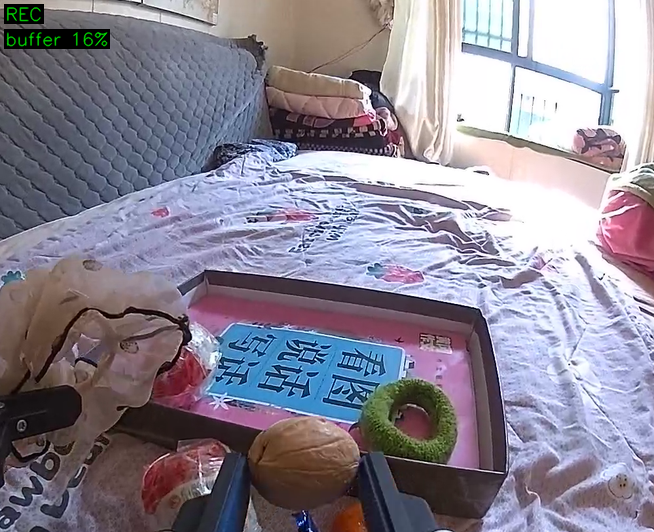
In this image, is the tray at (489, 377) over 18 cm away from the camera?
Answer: Yep
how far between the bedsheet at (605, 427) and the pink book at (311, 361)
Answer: ~26.5 cm
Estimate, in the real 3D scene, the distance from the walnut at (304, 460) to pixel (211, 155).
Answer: ~144.9 cm
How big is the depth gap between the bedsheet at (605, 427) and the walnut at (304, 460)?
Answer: ~16.3 cm
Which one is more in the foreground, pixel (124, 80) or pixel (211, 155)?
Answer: Pixel (124, 80)
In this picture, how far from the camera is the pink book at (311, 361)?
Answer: ~32.4 cm
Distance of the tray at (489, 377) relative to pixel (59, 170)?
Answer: ~94.2 cm
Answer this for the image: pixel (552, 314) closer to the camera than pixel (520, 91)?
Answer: Yep
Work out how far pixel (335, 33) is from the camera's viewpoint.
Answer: ~254.8 cm
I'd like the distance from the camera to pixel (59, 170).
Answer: ~77.1 cm
